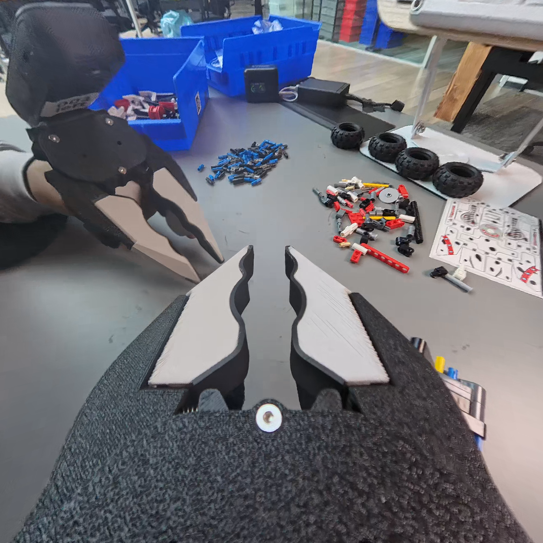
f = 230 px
Along the viewing direction, how far away is the spot at column 212, row 44, in inches? About 24in from the camera.
What's the z-distance of the spot at column 226, row 131 from the camera, in inches? It's 17in away.
Estimate how far from the lens the spot at column 540, row 268 is. Measure in inches. 9in from the camera.
What distance is the spot at column 437, row 152 from the camera at, in inches? Somewhere near 14in.
